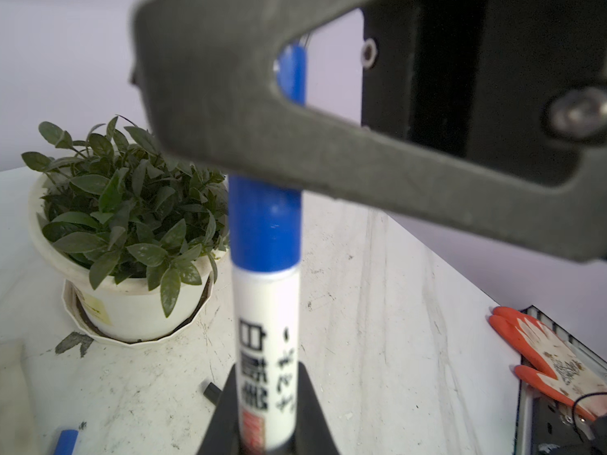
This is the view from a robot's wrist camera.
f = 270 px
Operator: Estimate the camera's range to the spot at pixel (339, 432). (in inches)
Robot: 12.3 in from the camera.
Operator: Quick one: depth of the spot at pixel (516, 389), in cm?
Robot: I'd estimate 46.2 cm.
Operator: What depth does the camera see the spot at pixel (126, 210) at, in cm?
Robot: I'd estimate 16.4 cm.
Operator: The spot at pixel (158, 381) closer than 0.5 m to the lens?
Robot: yes
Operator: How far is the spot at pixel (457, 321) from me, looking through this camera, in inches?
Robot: The spot at pixel (457, 321) sits about 19.9 in away.
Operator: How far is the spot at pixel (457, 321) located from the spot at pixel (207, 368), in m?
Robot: Just about 0.418 m.
